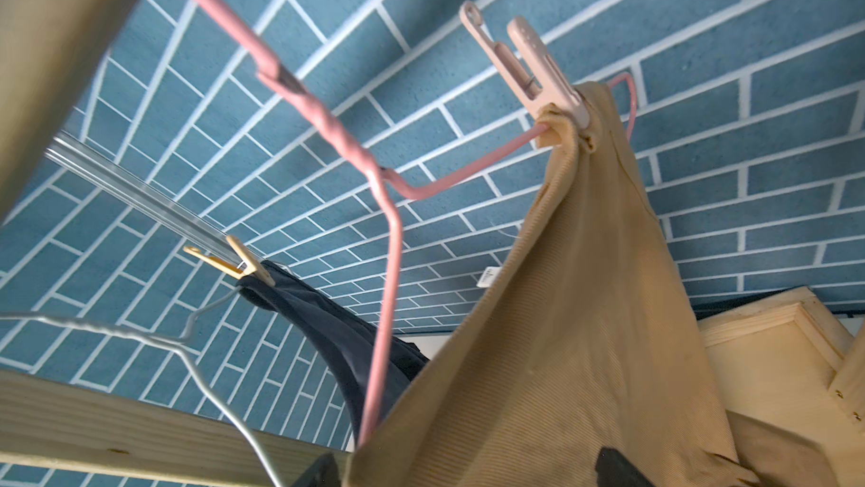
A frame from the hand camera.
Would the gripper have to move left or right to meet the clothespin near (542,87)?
For the clothespin near (542,87), it's right.
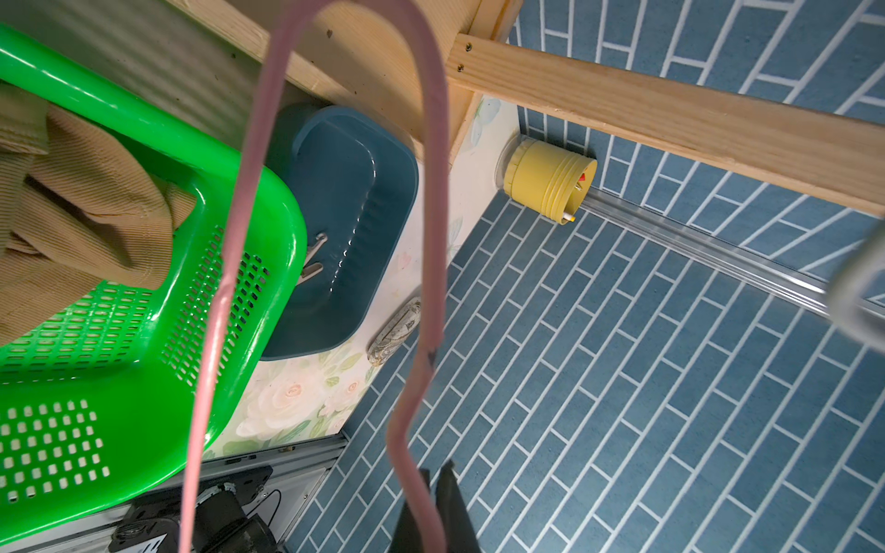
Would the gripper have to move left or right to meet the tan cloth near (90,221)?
For the tan cloth near (90,221), it's left.
